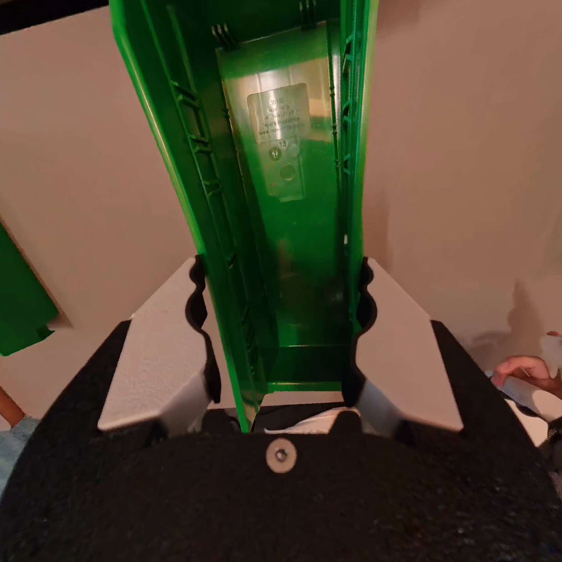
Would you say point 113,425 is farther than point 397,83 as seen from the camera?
No

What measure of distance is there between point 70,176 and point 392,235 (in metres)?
0.42

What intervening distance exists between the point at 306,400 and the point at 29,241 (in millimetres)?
508

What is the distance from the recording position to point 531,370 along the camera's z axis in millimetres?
299

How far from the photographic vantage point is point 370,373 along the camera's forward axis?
2.76 inches

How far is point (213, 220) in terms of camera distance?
0.515 feet

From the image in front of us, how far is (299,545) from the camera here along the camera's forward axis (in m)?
0.04

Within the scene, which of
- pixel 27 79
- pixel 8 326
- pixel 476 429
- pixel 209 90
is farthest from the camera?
pixel 8 326

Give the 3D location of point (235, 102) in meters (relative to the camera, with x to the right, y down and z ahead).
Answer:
(-0.032, -0.128, 0.184)

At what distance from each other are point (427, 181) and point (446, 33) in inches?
5.19

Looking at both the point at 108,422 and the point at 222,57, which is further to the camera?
the point at 222,57

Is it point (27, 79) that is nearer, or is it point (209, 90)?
point (209, 90)

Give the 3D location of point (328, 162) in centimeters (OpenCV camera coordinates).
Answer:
(3.6, -8.7, 18.7)

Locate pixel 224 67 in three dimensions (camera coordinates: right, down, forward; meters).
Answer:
(-0.038, -0.147, 0.176)

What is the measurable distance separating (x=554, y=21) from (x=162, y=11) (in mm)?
342

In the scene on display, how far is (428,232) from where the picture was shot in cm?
32.1

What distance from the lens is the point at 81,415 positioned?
0.198ft

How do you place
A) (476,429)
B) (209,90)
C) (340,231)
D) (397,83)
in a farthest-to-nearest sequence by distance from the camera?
(397,83) > (340,231) > (209,90) > (476,429)

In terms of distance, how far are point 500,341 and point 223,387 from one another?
0.47 meters

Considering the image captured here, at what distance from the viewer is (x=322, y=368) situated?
9.73 inches

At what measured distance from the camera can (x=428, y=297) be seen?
36.0 cm

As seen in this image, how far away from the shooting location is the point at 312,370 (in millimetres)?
248

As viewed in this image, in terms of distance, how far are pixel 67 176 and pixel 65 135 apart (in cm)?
4.8
